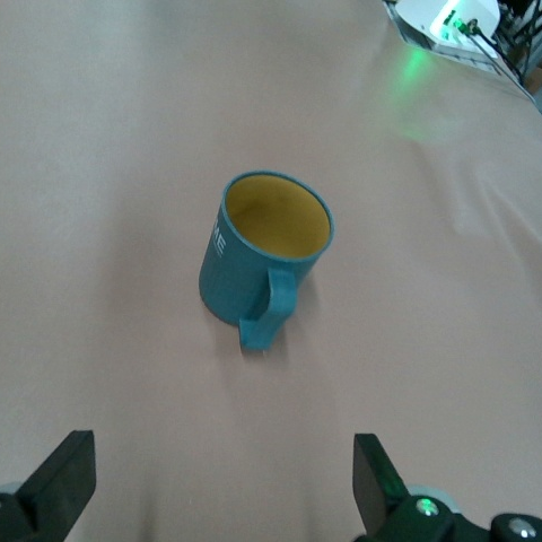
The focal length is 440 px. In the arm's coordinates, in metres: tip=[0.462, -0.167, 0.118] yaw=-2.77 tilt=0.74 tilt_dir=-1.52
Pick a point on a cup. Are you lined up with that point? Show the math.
Cup: pixel (265, 267)
Going straight down, the gripper lands at: (182, 491)
Offset right in the picture: about 0.032 m
Offset up in the picture: about 0.115 m
Picture right, in the arm's axes = (cos(yaw), sin(yaw)) = (cos(-2.77), sin(-2.77)) = (-0.932, -0.363)
Picture up, in the arm's axes = (-sin(yaw), cos(yaw)) = (0.363, -0.932)
Move = offset right * picture right + offset up * picture up = 0.032 * (-0.932, -0.363) + 0.115 * (0.363, -0.932) = (0.012, -0.119) m
New position = tip + move = (0.462, -0.167) + (0.012, -0.119) = (0.474, -0.286) m
Distance to move = sqrt(0.012^2 + (-0.119)^2) = 0.120 m
Lined up (within 0.02 m)? 0.120 >= 0.02, so no
